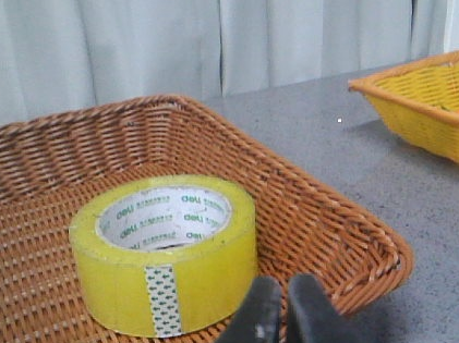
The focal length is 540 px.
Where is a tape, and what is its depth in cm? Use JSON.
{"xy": [159, 262], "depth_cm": 28.0}
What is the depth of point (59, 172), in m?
0.472
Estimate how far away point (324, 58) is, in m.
0.803
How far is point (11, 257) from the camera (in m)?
0.382
